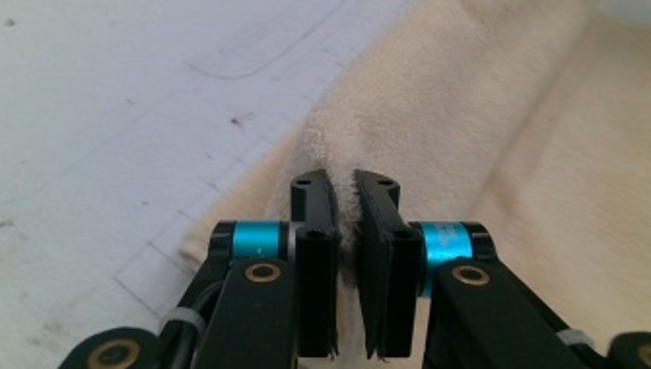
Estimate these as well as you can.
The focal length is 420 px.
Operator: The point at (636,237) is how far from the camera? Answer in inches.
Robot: 8.6 in
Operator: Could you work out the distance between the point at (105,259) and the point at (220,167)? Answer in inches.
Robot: 2.6 in
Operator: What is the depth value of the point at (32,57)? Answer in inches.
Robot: 8.9 in
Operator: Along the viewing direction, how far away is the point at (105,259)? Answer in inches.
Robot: 6.6 in
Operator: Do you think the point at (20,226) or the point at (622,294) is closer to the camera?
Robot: the point at (20,226)
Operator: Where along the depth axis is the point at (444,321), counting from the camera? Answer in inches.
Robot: 2.8 in
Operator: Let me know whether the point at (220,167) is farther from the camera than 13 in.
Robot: no
